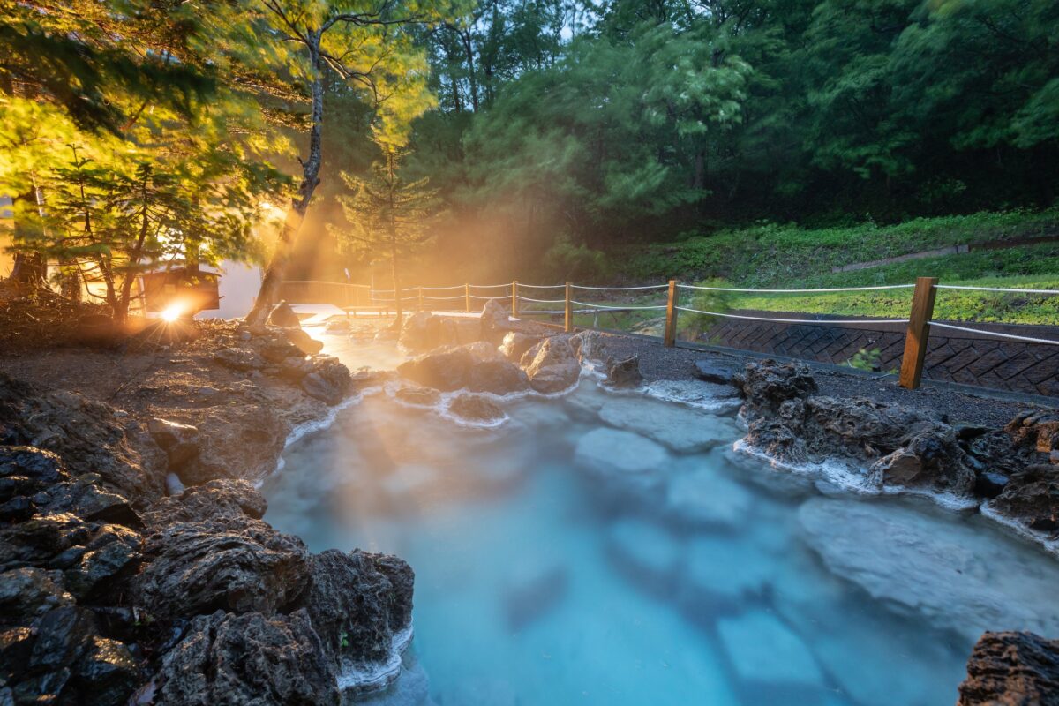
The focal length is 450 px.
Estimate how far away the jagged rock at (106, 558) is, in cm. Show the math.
Edges: (131, 530), (76, 598)
Physical size ≈ 34.4 cm
Apparent size = √((131 - 76)² + (598 - 530)²) = 87 px
Distance = focal length · physical size / apparent size = 450 · 34.4 / 87 = 177.9 cm
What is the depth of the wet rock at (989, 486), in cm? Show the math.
Edges: (975, 483), (1007, 483)
Physical size ≈ 26.1 cm
Apparent size = 1007 - 975 = 32 px
Distance = focal length · physical size / apparent size = 450 · 26.1 / 32 = 367.0 cm
